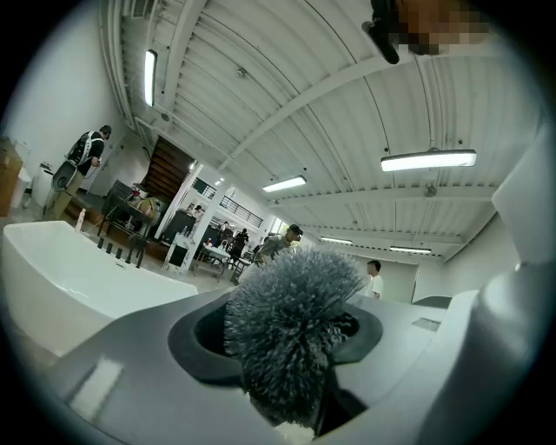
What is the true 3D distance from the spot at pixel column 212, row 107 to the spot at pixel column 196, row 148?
1.58 metres
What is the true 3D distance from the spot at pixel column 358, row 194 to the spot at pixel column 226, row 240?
3.73 metres
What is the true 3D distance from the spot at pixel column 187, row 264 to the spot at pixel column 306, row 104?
3.73 metres
